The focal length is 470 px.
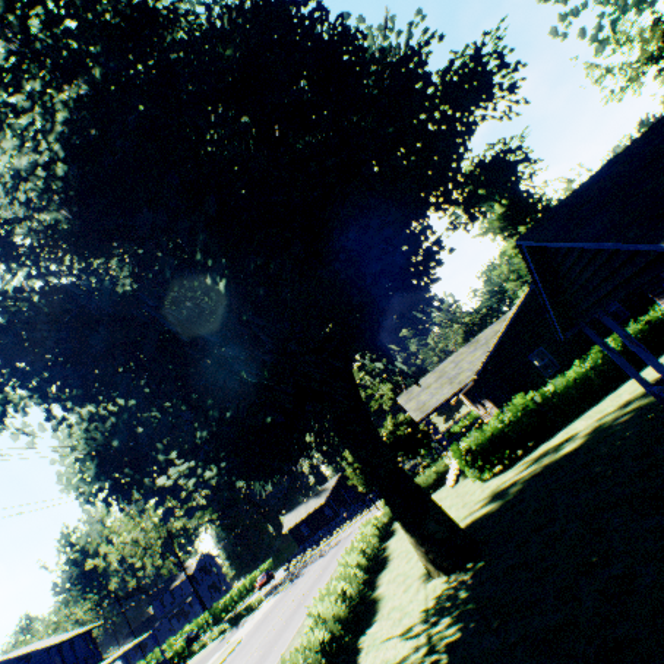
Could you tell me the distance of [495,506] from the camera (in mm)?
19429

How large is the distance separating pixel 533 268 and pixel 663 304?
1521cm

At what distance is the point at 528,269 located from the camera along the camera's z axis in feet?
38.1

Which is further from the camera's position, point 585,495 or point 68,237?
point 585,495

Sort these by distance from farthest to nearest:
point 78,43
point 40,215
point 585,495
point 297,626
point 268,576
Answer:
point 268,576 → point 297,626 → point 585,495 → point 40,215 → point 78,43

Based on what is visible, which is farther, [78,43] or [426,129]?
[426,129]

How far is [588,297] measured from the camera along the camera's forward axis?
461 inches

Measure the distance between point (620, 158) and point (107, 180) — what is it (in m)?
11.2

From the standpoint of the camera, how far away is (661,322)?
24883mm

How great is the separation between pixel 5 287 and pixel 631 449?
18.5m

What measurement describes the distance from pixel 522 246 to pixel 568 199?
1256mm

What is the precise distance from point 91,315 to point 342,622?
45.4 feet

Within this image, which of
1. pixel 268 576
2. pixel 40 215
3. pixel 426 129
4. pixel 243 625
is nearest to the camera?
pixel 40 215

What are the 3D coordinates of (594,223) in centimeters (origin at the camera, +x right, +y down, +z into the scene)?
(411, -174, 774)

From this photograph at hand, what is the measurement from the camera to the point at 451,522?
16.3 meters

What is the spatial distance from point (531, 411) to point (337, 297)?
688 inches

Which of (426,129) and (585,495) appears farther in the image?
(426,129)

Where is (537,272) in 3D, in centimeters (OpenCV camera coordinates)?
(485, -144, 1163)

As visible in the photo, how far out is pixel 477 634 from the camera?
10.5 m

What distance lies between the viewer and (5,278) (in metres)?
11.3

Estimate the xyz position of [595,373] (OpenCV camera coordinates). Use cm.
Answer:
(1326, 206, 2518)

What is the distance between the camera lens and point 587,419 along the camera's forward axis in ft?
73.9

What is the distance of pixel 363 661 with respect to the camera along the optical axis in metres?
13.6
